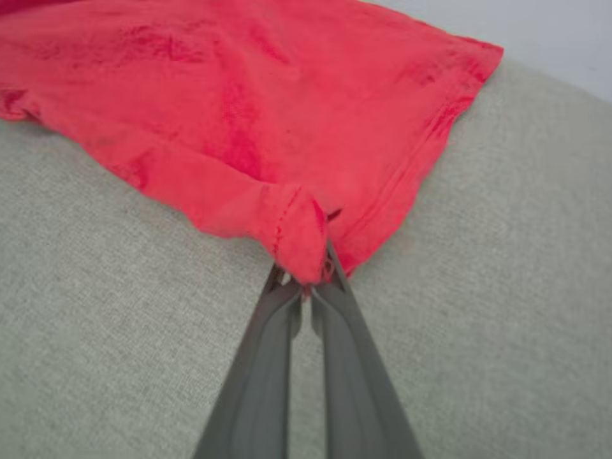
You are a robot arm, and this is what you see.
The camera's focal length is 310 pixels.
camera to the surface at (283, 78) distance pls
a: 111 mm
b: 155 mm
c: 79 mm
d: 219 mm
d

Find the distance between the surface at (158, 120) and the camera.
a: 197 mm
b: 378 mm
a

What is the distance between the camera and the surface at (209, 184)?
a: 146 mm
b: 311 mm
a

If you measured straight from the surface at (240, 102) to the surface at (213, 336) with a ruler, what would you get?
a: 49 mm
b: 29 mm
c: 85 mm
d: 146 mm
d

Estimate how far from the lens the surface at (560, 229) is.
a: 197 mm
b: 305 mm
a

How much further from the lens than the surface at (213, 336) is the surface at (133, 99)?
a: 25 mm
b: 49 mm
b

